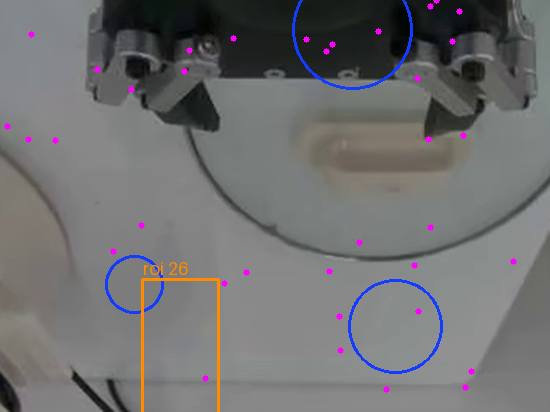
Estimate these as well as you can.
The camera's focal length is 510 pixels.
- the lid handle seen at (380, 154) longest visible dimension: 0.111 m
